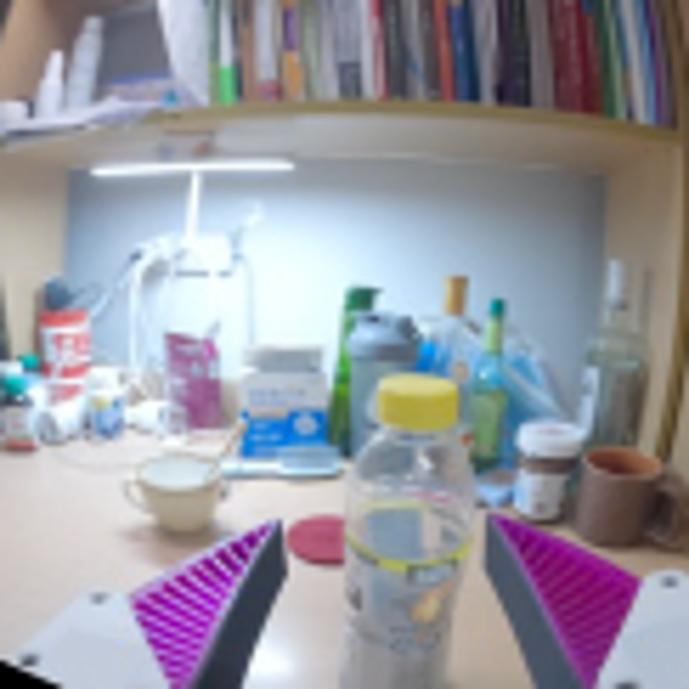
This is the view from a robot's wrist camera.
How far off is the brown jar near (629, 494) from whoever took this picture?

44.4 centimetres

How far is the spot at (53, 48) away from the light wooden desk near (8, 561)?

84.2 centimetres

What depth would a depth sensor at the camera report for the light wooden desk near (8, 561)?

36.3 centimetres

Report the depth value at the white cup near (177, 494).

46.0 centimetres

The spot at (93, 42) is how far from the camera?

66.3 centimetres

